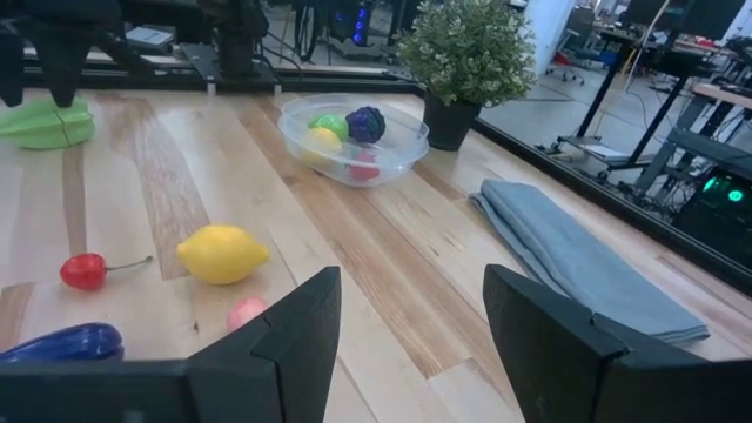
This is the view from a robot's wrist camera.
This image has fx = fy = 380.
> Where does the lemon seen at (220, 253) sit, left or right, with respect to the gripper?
left
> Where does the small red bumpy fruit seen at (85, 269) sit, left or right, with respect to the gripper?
left
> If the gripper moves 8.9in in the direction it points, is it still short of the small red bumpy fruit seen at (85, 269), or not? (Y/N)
N
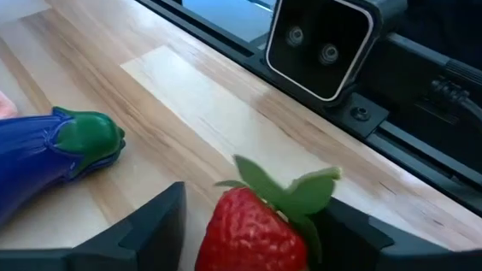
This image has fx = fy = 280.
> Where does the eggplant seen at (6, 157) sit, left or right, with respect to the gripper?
left
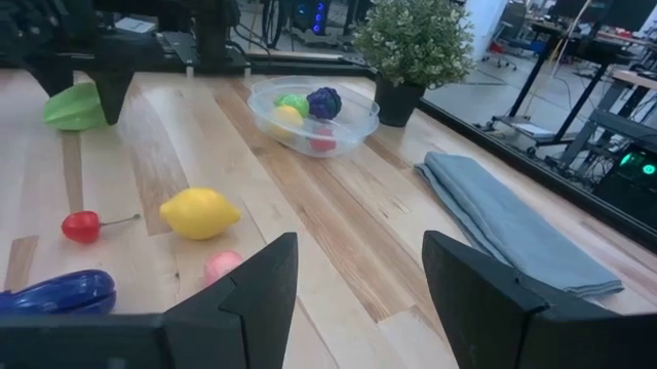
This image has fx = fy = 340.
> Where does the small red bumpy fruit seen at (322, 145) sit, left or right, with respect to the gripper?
left
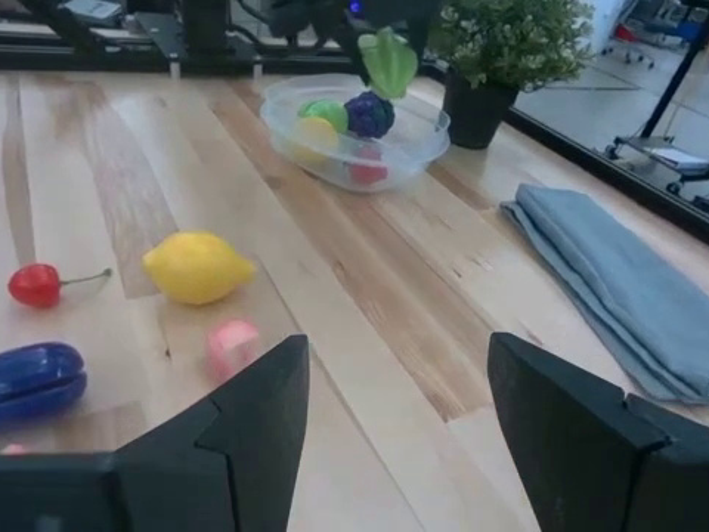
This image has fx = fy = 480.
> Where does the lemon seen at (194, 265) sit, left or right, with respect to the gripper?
left
